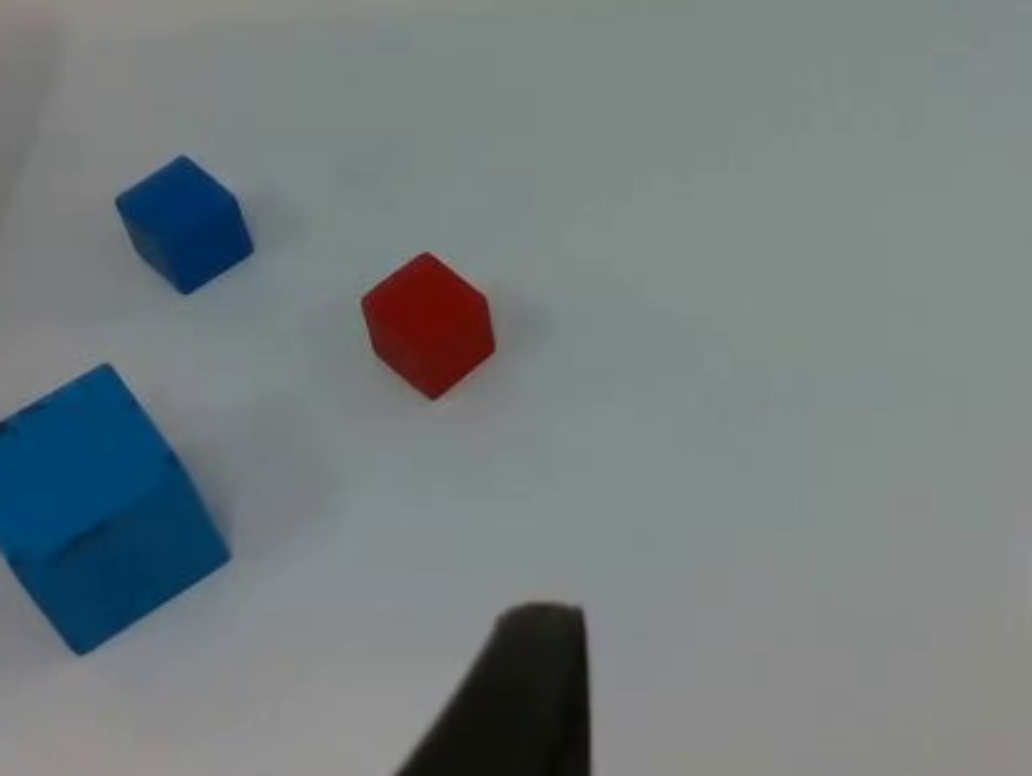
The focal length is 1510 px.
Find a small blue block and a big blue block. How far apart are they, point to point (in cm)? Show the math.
Small blue block: pixel (183, 223), depth ~ 49.9 cm
Big blue block: pixel (90, 507), depth ~ 40.6 cm
Gap in the image plane ~ 8.0 cm
Depth gap = 49.9 - 40.6 = 9.3 cm
Distance = sqrt(gap in the image plane**2 + depth gap**2) = sqrt(8.0**2 + 9.3**2) = 12.3 cm
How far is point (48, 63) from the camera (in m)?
0.601
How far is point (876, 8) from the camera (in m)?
0.591
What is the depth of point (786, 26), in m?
0.588
